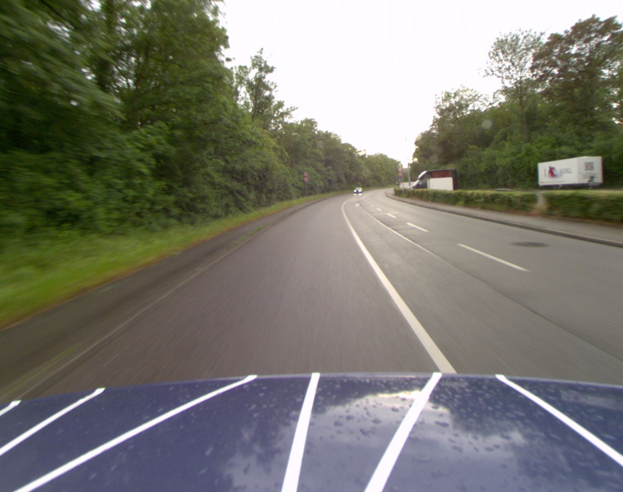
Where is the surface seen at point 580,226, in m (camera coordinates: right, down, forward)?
(8.51, -0.66, 11.26)

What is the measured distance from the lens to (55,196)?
935 cm

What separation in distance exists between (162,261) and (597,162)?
37321 mm

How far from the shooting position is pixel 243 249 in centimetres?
1033

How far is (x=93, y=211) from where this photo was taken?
32.8ft

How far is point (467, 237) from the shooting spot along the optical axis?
11317mm

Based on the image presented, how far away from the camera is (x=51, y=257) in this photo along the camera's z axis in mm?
7578

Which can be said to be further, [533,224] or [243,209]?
[243,209]

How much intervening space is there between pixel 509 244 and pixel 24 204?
12.2 meters

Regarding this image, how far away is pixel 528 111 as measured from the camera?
4384 cm

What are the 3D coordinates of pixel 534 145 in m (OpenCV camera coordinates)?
(25.93, -11.72, 40.06)

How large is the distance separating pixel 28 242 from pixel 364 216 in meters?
15.1

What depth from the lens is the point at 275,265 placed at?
8126 millimetres

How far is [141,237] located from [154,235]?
76cm

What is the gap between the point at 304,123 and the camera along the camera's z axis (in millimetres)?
63746

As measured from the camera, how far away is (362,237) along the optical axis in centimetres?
1206

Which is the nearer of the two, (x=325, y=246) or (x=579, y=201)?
(x=325, y=246)

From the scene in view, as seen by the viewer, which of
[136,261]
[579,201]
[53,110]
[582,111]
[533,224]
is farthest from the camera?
[582,111]

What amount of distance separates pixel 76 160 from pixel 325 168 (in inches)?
2652

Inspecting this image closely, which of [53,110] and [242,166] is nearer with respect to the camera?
[53,110]

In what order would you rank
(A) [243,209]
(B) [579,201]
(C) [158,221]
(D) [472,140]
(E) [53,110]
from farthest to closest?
1. (D) [472,140]
2. (A) [243,209]
3. (C) [158,221]
4. (B) [579,201]
5. (E) [53,110]

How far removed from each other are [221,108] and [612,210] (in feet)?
42.9

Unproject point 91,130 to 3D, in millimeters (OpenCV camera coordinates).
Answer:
(-6845, -3591, 10876)
